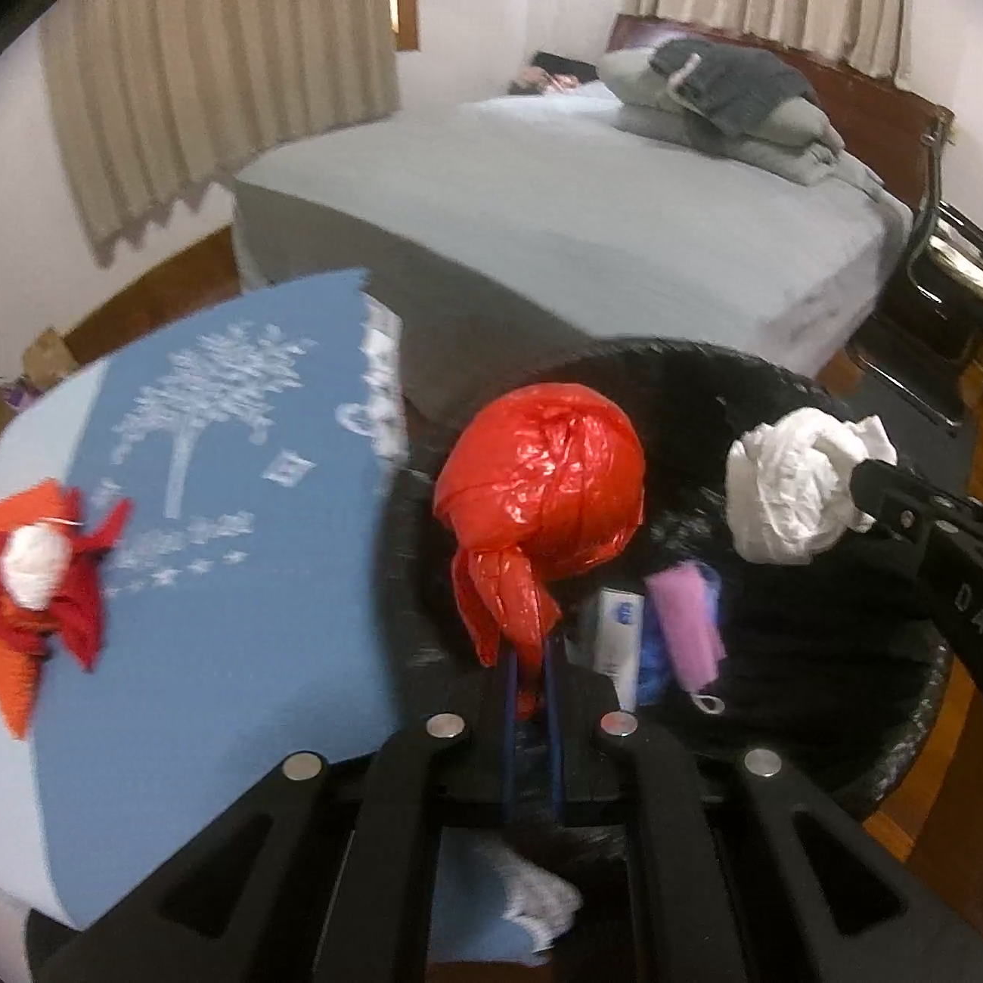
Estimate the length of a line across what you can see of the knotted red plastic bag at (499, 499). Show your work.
Physical size ~ 5.0 cm
Endpoints: (444, 462), (596, 565)
Size in pixels = sqrt((596 - 444)**2 + (565 - 462)**2) = 184 px
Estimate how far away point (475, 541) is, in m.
0.110
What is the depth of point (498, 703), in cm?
8.6
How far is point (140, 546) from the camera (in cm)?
23.5
